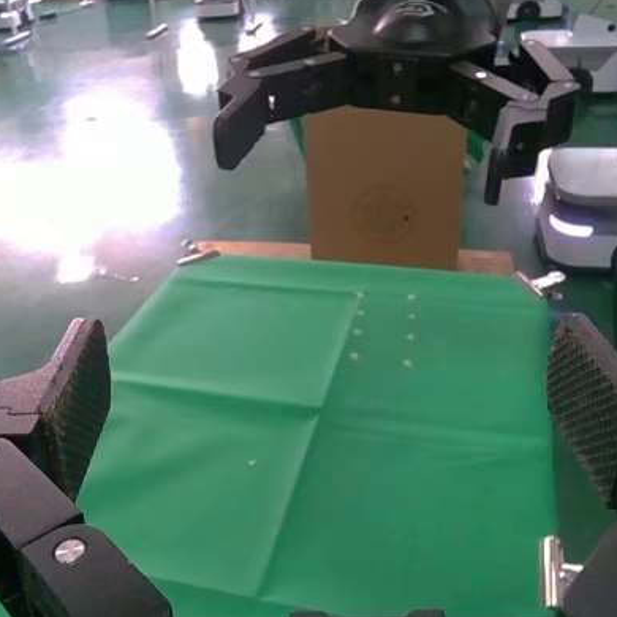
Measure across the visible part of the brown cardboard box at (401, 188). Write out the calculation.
Actual size ≈ 39.6 cm
Edges: (307, 181), (462, 193)
Size in the image = √((462 - 307)² + (193 - 181)²) = 155 px
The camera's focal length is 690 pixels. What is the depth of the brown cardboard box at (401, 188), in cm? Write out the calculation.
Distance = focal length × actual size / size in the image = 690 × 39.6 / 155 = 176.3 cm
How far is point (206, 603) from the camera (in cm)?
62.2
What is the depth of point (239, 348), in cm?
93.6
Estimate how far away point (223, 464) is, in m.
0.764
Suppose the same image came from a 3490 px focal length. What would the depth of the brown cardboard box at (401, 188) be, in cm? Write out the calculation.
Distance = focal length × actual size / size in the image = 3490 × 39.6 / 155 = 891.6 cm
